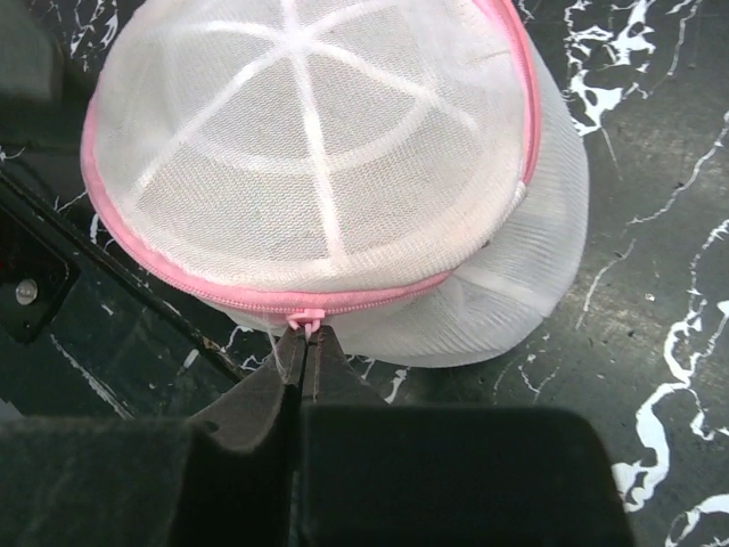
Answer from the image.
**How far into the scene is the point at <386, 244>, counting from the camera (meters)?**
It's roughly 0.140 meters from the lens.

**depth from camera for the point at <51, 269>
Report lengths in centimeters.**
Around 34.2 centimeters.

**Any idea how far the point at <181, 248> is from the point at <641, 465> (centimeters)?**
I'd say 23.9 centimeters.

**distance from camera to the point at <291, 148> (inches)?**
About 5.4 inches.

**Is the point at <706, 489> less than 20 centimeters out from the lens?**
No

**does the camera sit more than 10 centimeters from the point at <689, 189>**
Yes

